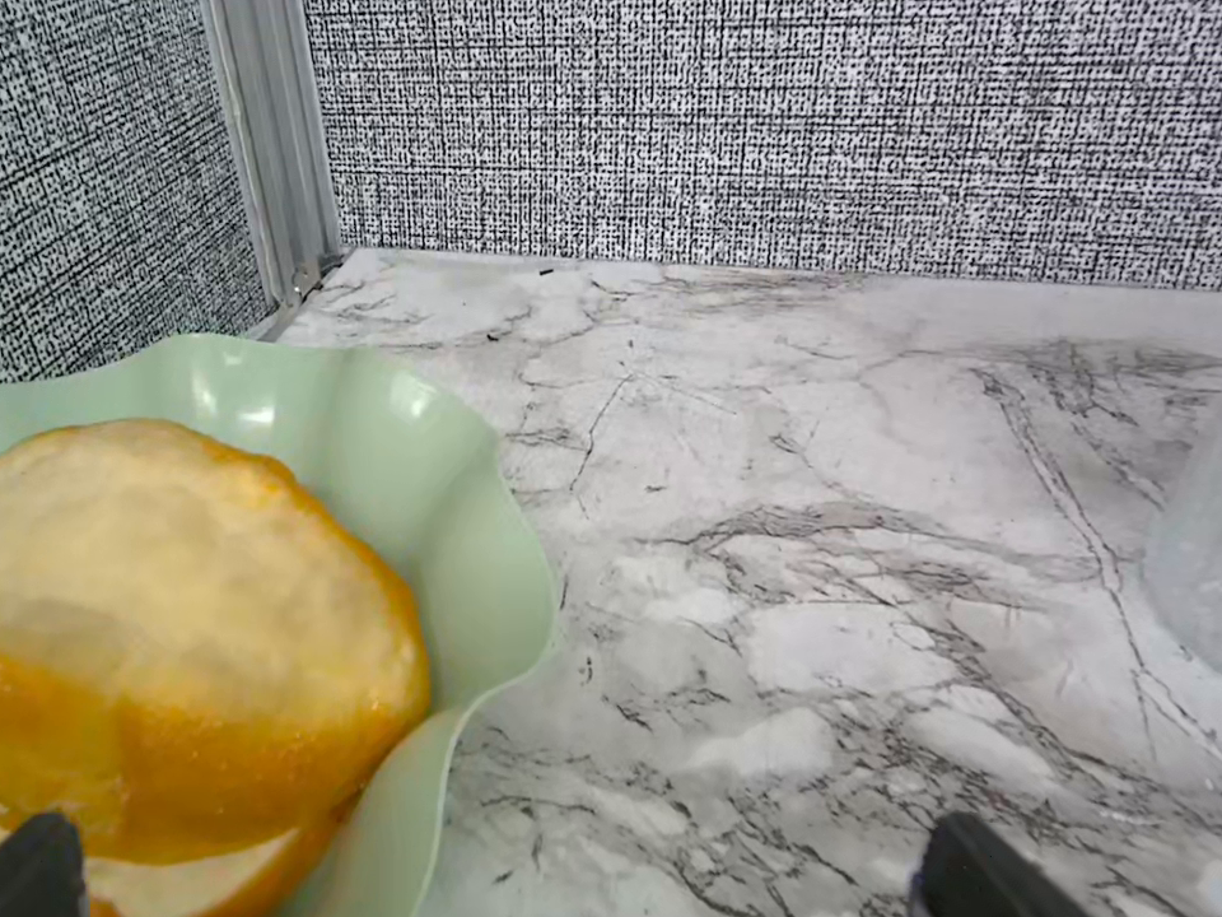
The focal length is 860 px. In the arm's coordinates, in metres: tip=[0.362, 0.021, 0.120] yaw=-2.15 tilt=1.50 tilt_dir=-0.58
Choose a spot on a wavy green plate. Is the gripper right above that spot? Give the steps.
Wavy green plate: at (425, 438)
Going straight down, the gripper lands: below the picture
Error right in the picture ≈ -0.021 m
Error up in the picture ≈ 0.162 m
Picture right, in the arm's axes = (cos(yaw), sin(yaw)) = (cos(-2.15), sin(-2.15)) = (-0.547, -0.837)
Picture up, in the arm's axes = (-sin(yaw), cos(yaw)) = (0.837, -0.547)
Move = error right × picture right + error up × picture up = -0.021 × (-0.547, -0.837) + 0.162 × (0.837, -0.547) = (0.147, -0.071) m
Goal = tip + move = (0.362, 0.021) + (0.147, -0.071) = (0.509, -0.050) m
Length of the move = √(0.147² + (-0.071)²) = 0.163 m
Lined up (within 0.02 m)? 0.163 ≥ 0.02, so no
